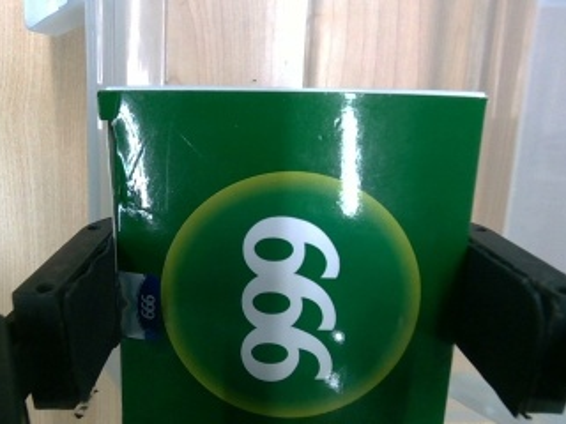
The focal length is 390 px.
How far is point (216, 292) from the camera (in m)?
0.080
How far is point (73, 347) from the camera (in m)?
0.066
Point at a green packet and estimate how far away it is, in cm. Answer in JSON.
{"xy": [294, 191], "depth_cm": 7.5}
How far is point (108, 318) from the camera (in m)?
0.080
